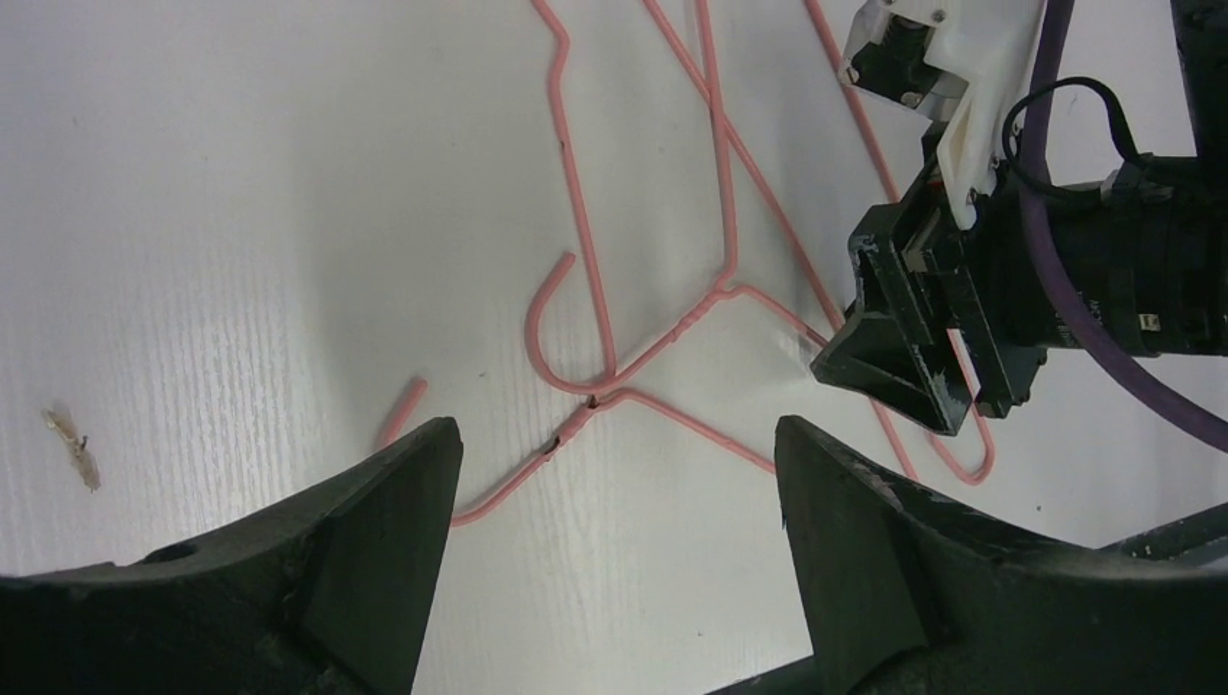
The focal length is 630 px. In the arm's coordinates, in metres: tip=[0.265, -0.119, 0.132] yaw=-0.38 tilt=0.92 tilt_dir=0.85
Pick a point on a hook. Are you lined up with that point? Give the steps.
Hook: pixel (533, 327)
Going straight down, the gripper lands at: (501, 385)
Error right in the image ~ 0.014 m
Error up in the image ~ 0.024 m
Image right, in the arm's axes = (cos(yaw), sin(yaw)) = (cos(-0.38), sin(-0.38)) = (0.929, -0.371)
Image up, in the arm's axes = (-sin(yaw), cos(yaw)) = (0.371, 0.929)
Move = error right * image right + error up * image up = 0.014 * (0.929, -0.371) + 0.024 * (0.371, 0.929) = (0.022, 0.017) m
Goal = tip + move = (0.265, -0.119) + (0.022, 0.017) = (0.287, -0.102) m
Length of the move = sqrt(0.022**2 + 0.017**2) = 0.028 m
Lined up (within 0.02 m)? 0.028 >= 0.02, so no
